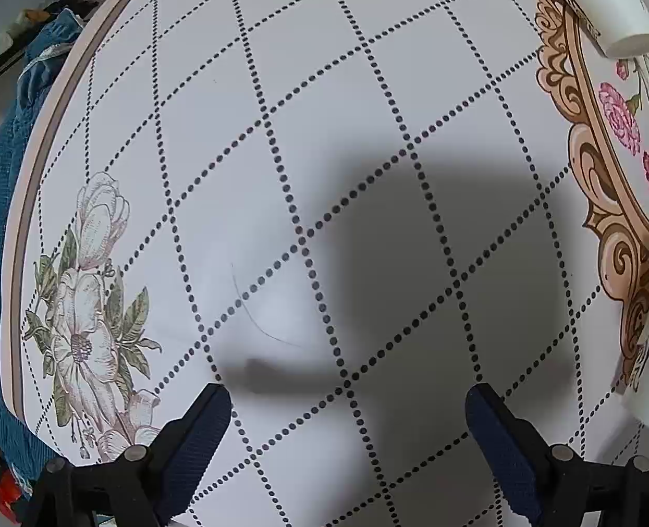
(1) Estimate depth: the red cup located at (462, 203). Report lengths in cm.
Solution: no red cup in this image
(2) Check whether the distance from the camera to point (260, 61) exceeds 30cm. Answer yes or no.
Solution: no
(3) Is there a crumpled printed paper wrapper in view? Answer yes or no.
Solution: no
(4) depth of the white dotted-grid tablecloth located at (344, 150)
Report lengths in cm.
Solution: 16.8
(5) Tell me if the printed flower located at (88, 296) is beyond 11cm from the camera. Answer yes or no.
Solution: yes
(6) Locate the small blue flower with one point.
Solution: no small blue flower in this image
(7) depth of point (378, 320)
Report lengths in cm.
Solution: 16.3
